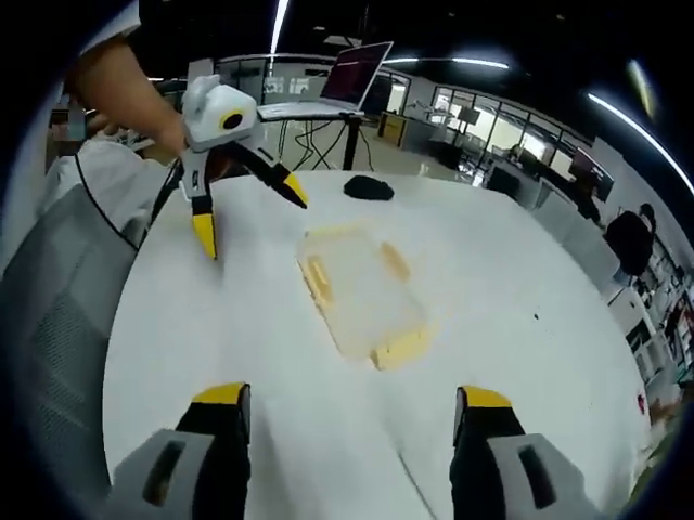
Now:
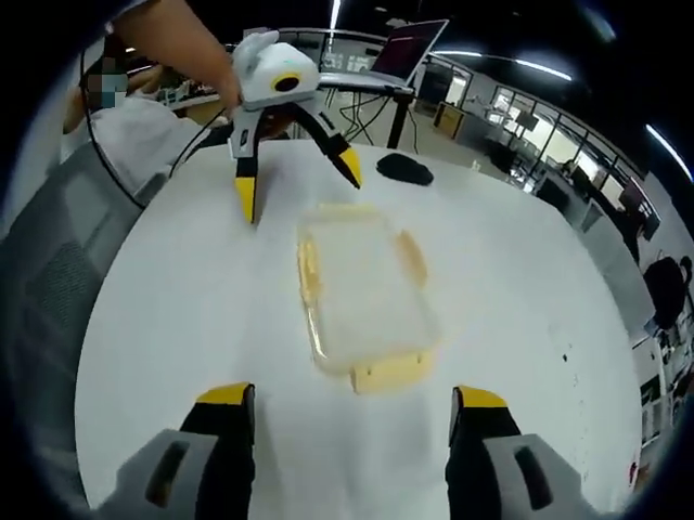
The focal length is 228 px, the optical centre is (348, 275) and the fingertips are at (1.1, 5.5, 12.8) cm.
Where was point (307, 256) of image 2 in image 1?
[316, 271]
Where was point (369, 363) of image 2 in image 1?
[385, 344]
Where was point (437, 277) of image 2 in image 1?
[418, 274]
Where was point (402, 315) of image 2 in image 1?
[397, 306]
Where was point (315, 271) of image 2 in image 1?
[326, 282]
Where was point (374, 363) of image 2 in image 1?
[388, 343]
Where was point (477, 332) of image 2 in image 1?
[458, 309]
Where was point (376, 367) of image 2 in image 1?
[390, 345]
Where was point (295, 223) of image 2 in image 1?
[293, 249]
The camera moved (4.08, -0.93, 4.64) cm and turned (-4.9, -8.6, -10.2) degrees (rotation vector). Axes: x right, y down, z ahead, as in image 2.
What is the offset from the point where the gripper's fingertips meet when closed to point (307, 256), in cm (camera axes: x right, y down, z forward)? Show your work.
In image 1: (316, 271)
Lens distortion: small
Corrected for the turn = (316, 271) rotated by (4.9, 8.6, 10.2) degrees = (353, 249)
Parallax in x = 353 - 307 = 46 px
Pixels from centre = 353 - 348 = 5 px
Depth = (focal length * move right - pixels from centre * move ahead) / parallax = (228 * 4.08 - 5 * 4.64) / 46 = (930.24 - 23.2) / 46 = 907.04 / 46 = 19.7 cm
Right of the camera = (x - centre x) * depth / focal length = (307 - 348) * 19.7 / 228 = -3.5 cm
Down from the camera = (y - centre y) * depth / focal length = (256 - 275) * 19.7 / 228 = -1.6 cm
From the fingertips = (right, down, depth) - fingertips = (-3.5, -1.6, 19.7) - (1.1, 5.5, 12.8) = (-4.6, -7.1, 6.9) cm
Between the fingers? no
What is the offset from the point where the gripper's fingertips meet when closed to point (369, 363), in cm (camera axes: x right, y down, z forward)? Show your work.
In image 1: (385, 344)
Lens distortion: small
Corrected for the turn = (385, 344) rotated by (4.9, 8.6, 10.2) degrees = (408, 334)
Parallax in x = 408 - 369 = 39 px
Pixels from centre = 408 - 348 = 60 px
Depth = (focal length * move right - pixels from centre * move ahead) / parallax = (228 * 4.08 - 60 * 4.64) / 39 = (930.24 - 278.4) / 39 = 651.84 / 39 = 16.7 cm
Right of the camera: about 1.6 cm
Down from the camera: about 6.8 cm
From the fingertips = (right, down, depth) - fingertips = (1.6, 6.8, 16.7) - (1.1, 5.5, 12.8) = (0.5, 1.3, 3.9) cm
Between the fingers? no
